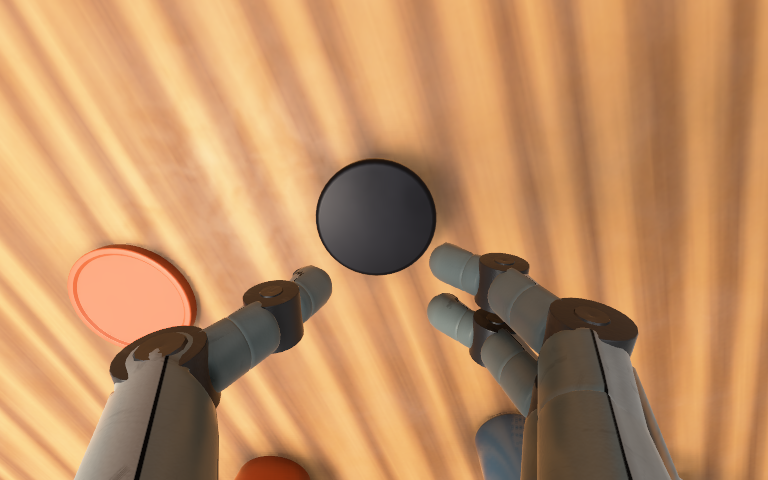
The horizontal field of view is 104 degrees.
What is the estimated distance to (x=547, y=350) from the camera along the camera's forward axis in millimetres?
66

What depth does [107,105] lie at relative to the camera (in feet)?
0.701

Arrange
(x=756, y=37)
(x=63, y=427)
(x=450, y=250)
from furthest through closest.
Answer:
(x=63, y=427) > (x=756, y=37) > (x=450, y=250)

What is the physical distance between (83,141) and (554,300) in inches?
12.43

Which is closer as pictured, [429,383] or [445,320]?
[445,320]

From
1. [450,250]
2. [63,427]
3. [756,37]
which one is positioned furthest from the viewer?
[63,427]

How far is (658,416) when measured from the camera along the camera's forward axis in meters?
0.309

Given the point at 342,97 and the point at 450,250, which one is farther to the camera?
the point at 342,97

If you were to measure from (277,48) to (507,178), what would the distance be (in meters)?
0.185

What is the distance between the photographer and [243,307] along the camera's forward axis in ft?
0.303

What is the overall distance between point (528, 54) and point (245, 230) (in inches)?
9.54

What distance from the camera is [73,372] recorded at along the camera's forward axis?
0.983 feet

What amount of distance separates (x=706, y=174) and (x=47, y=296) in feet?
1.814

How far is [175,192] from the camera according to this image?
0.770 ft

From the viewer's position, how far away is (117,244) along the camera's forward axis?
249 mm

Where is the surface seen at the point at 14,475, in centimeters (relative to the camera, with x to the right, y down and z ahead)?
(-43.7, 27.9, 35.6)

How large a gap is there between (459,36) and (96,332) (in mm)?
384

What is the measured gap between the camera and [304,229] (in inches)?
9.60

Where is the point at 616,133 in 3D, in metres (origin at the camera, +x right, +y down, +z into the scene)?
(0.166, -0.076, 0.215)

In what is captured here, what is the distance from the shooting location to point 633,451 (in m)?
0.042

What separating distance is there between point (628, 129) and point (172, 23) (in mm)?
319

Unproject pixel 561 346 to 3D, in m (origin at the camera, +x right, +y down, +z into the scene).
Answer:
(0.037, 0.022, 0.063)

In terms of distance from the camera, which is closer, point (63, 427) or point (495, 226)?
point (495, 226)
